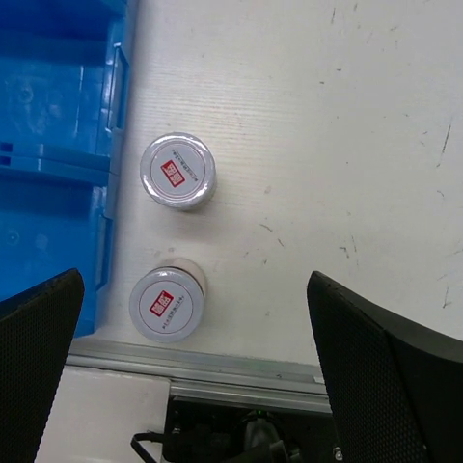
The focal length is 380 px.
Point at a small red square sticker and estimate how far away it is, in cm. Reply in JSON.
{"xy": [169, 169], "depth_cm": 30.3}
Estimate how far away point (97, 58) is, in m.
0.39
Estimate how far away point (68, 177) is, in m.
0.31
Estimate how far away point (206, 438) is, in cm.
40.7
